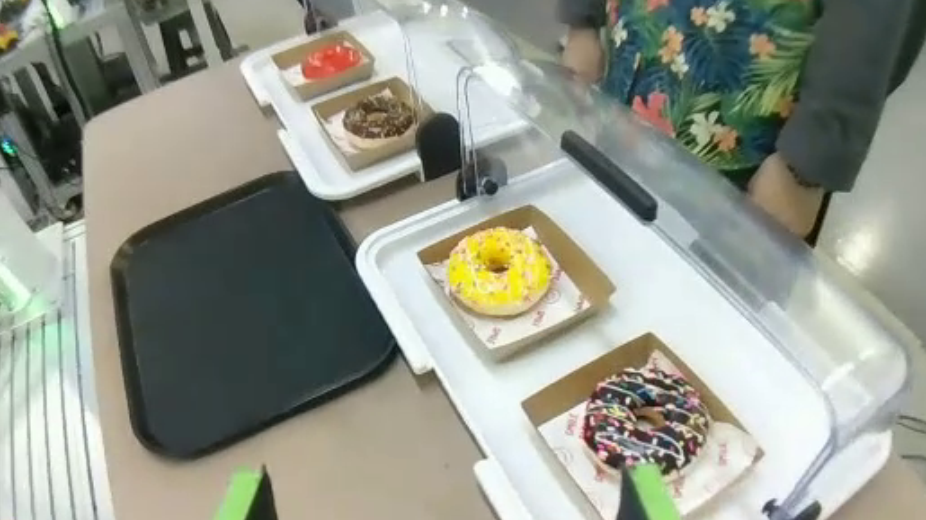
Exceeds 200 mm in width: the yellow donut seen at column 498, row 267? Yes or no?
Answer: No
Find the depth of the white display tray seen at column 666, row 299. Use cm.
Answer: 55.9
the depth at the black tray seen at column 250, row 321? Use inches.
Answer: 24.6
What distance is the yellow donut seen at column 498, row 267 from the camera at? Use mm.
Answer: 589
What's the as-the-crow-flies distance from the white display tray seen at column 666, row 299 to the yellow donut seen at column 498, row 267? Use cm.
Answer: 15.6
